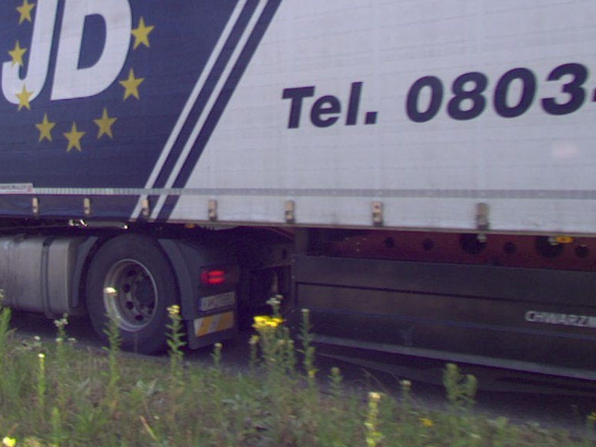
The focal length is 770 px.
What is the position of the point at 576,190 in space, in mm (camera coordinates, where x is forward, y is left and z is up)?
(4629, -1512, 187)

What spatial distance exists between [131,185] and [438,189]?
2.49m

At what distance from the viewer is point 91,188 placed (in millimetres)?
6395

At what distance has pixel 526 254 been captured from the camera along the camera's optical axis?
6.52 m

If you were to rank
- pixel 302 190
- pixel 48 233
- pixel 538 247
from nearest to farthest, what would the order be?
pixel 302 190 → pixel 538 247 → pixel 48 233

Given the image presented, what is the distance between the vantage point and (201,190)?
584 centimetres

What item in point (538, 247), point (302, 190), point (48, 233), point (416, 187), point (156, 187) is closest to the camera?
point (416, 187)

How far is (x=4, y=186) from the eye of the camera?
6934 mm

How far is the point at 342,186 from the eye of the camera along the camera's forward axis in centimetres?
530

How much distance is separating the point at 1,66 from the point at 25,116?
22.2 inches

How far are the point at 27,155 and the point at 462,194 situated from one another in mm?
3889

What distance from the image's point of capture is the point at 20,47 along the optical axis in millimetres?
6884

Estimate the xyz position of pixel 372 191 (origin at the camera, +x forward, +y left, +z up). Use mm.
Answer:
(5202, -469, 207)

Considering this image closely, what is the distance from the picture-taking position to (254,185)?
5.62m

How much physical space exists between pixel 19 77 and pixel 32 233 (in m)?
1.57

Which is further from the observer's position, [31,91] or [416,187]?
[31,91]

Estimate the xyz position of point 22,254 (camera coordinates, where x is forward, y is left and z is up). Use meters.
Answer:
(6.95, 2.55, -0.30)

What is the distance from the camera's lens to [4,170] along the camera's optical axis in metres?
6.91

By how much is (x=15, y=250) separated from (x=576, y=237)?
4680mm

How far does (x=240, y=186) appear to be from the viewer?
18.7ft

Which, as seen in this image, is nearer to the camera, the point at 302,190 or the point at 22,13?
the point at 302,190

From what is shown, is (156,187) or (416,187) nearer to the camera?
(416,187)

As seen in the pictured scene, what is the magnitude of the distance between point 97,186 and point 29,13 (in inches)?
71.7
